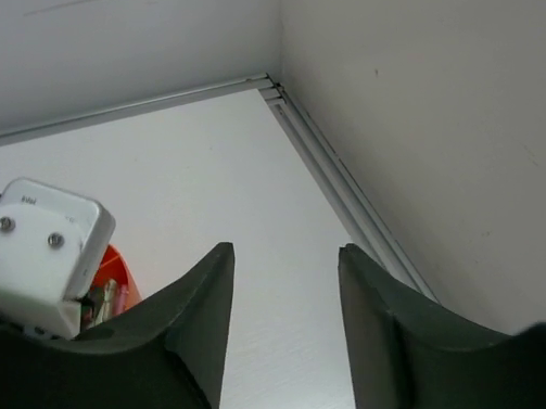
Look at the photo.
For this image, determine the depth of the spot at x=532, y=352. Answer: Looks like 3.9 cm.
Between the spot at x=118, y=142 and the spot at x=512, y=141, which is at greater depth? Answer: Farther: the spot at x=118, y=142
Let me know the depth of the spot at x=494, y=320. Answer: It's 42.7 cm away.
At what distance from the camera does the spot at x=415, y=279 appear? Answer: It's roughly 50.8 cm from the lens.
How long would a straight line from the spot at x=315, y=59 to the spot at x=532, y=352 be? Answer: It's about 62.1 cm.
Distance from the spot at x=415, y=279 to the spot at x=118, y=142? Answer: Roughly 44.2 cm.
